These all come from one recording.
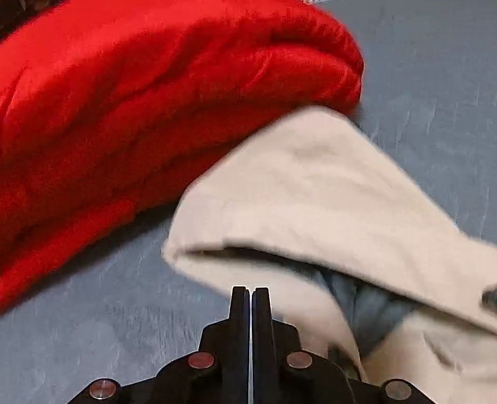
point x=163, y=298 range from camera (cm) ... 28.7
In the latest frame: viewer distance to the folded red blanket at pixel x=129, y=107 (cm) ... 20.1
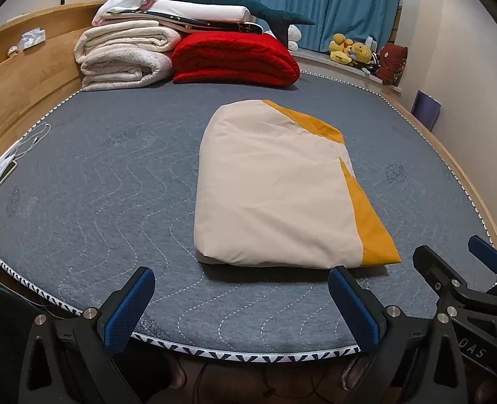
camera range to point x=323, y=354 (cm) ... 16.2
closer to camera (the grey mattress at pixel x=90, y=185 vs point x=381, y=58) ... grey mattress at pixel x=90, y=185
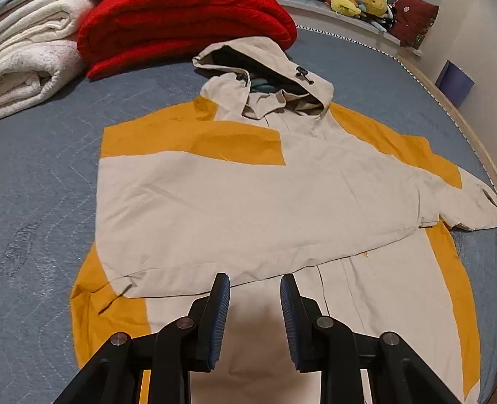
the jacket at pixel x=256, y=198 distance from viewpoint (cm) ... 26.5
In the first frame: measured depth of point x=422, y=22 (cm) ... 49.3
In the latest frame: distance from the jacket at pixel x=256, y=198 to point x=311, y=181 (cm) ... 8.2
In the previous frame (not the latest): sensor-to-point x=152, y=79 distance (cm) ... 59.0
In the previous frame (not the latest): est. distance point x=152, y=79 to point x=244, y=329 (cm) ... 77.5
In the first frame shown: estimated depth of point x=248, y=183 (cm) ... 26.5
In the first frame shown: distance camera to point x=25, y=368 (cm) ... 26.3
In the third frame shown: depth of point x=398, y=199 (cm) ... 29.3
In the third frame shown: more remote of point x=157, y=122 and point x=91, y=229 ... point x=157, y=122
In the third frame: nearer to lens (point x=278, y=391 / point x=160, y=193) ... point x=278, y=391
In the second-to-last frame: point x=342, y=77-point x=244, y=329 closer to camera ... point x=244, y=329
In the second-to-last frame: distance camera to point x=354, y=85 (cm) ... 113.1
